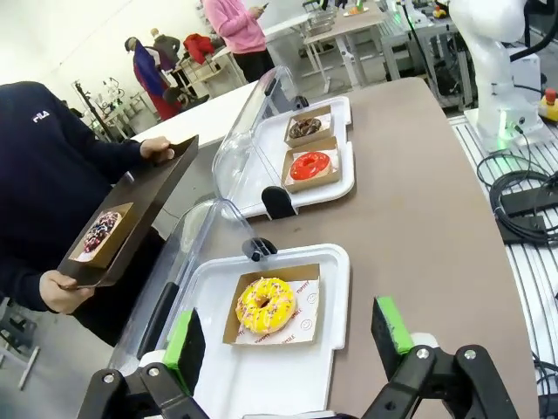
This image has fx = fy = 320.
Query: how far away is pixel (190, 92) from pixel (197, 57)
[m] Just the number.
Result: 0.50
Query: how far away is pixel (174, 30) from pixel (431, 205)
[m] Just the number.
Result: 4.13
Query: how far away is pixel (520, 314) from pixel (126, 170)
[m] Just the number.
Result: 0.86
Query: Report the depth value at pixel (197, 57). [m] Just the number.
Result: 3.39
Query: Depth order question: does pixel (97, 12) come after pixel (431, 205) going away from the camera?
Result: Yes.
Query: Could you figure out which of pixel (126, 170) and pixel (520, 314) is farther away?
Result: pixel (126, 170)
